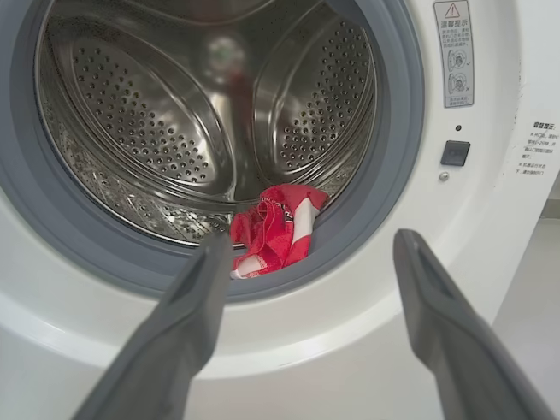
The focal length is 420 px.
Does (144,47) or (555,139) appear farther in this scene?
(144,47)

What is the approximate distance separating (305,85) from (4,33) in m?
0.439

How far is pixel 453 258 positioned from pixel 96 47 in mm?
593

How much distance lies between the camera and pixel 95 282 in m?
0.387

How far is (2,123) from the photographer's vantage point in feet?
1.026

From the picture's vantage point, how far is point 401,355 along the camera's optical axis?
441mm

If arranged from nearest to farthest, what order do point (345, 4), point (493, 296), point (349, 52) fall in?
point (345, 4), point (493, 296), point (349, 52)

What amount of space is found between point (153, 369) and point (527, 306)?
107.7 centimetres

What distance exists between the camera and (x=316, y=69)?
63.6 cm

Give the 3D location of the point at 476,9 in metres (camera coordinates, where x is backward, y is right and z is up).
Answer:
(-0.296, 0.148, 0.151)

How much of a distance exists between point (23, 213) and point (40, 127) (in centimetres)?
7.7

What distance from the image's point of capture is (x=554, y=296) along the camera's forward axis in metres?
0.979

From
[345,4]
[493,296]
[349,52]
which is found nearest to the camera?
[345,4]

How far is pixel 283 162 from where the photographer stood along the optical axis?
712 millimetres

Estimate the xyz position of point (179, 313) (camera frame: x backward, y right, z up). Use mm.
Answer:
(-83, -19, -20)

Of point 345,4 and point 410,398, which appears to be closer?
point 345,4

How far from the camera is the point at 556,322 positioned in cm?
89.4

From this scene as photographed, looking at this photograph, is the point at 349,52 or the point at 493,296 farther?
the point at 349,52

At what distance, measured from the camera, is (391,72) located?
12.40 inches

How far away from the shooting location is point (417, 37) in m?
0.308

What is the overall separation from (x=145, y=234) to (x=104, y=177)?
29.8 cm

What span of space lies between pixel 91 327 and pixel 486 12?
0.440 m

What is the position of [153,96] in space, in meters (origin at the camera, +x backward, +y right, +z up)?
(-0.683, -0.202, 0.183)
